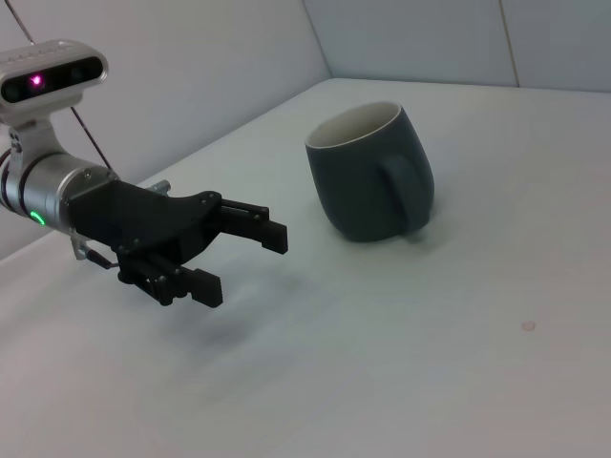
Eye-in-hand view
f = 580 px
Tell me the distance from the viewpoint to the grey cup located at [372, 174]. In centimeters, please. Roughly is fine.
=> 43 cm
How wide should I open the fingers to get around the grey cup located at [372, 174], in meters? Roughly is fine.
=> 0.09 m
